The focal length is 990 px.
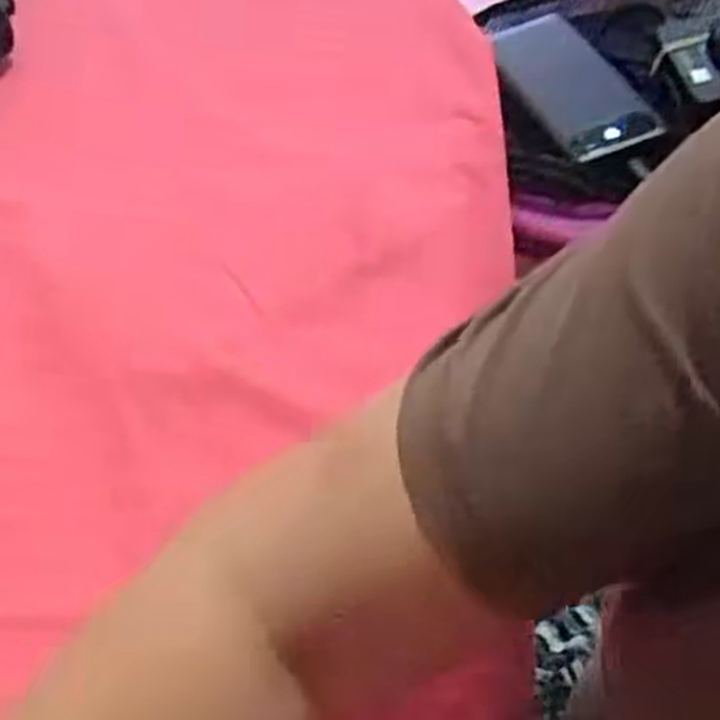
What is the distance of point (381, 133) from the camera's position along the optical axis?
532mm

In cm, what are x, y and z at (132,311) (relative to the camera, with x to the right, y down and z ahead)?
(-10.6, -2.2, 46.0)

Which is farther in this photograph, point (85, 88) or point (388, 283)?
point (85, 88)

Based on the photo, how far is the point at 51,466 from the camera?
1.346ft

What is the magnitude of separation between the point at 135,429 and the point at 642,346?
9.65 inches

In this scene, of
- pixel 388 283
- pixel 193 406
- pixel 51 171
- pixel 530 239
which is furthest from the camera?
pixel 530 239

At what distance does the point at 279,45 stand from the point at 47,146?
0.145 metres

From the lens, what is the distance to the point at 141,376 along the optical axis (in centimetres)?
43.3

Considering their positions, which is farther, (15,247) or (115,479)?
(15,247)

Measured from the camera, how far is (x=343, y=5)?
609 mm

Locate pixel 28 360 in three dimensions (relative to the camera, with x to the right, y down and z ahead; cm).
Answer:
(-15.1, 0.1, 44.8)

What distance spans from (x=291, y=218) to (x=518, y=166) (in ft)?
0.676

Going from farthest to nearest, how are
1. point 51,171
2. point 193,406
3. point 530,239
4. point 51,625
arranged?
point 530,239 > point 51,171 > point 193,406 > point 51,625

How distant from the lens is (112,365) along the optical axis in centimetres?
43.9

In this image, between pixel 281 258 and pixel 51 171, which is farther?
pixel 51 171

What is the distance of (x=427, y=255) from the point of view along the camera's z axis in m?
0.474

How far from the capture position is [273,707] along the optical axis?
257 mm

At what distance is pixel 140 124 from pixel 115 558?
0.842 ft

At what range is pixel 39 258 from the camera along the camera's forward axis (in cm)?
49.0

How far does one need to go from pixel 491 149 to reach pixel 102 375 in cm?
22.9

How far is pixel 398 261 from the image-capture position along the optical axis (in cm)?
47.4

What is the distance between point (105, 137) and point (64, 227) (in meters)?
0.065

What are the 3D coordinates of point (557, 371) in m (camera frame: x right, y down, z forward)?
(0.049, 0.003, 0.245)
